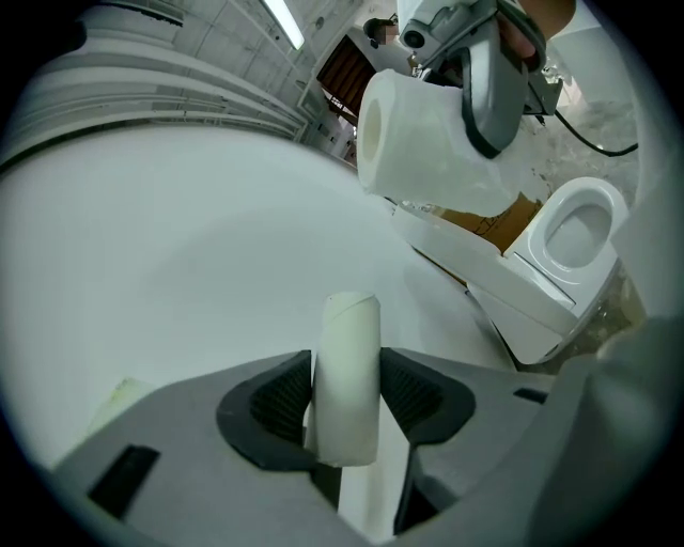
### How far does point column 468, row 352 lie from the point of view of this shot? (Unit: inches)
14 in

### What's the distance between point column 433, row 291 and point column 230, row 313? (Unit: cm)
58 cm

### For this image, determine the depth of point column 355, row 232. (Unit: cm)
52 cm

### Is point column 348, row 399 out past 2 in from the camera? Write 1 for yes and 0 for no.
1

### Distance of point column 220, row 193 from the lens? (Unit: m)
0.30 m

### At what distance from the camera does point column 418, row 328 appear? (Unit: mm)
328 mm

